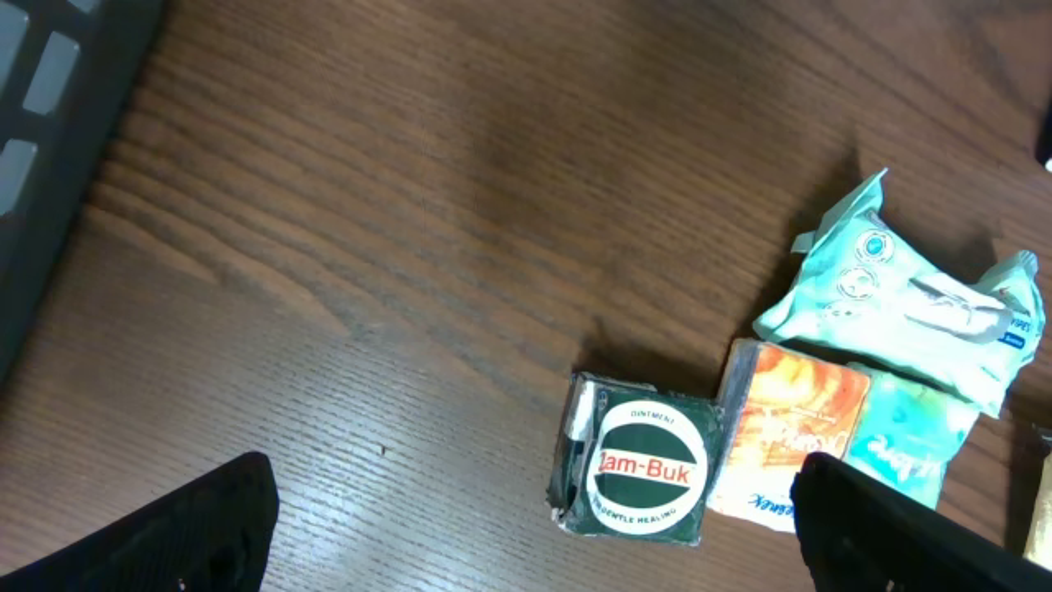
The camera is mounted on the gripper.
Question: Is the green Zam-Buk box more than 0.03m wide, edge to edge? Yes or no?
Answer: Yes

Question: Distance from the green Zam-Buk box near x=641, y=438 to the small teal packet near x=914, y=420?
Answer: About 0.115m, straight-line.

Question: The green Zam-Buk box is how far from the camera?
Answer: Looks like 0.215m.

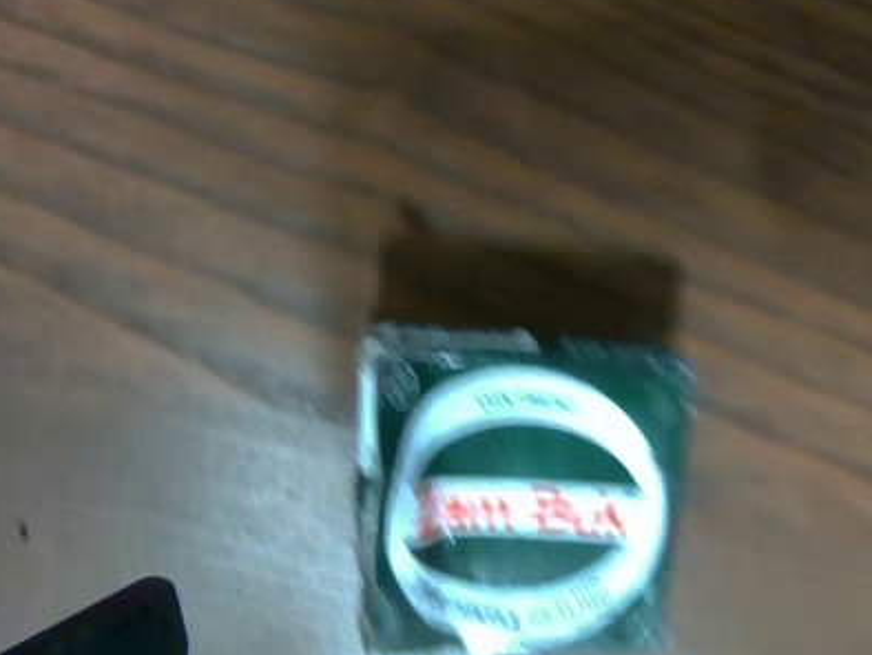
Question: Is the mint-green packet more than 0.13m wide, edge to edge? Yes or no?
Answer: No

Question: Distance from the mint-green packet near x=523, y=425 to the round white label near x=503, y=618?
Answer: About 0.038m, straight-line.

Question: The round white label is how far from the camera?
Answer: Looks like 0.138m.

